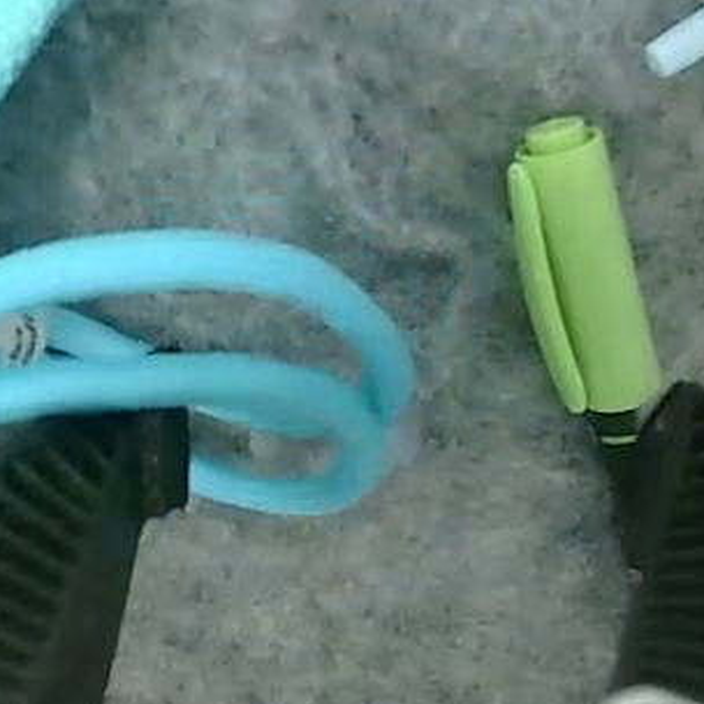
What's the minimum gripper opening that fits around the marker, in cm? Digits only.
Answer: 1.5
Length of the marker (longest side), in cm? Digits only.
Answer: 4.7
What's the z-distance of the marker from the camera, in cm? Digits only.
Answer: 13.8
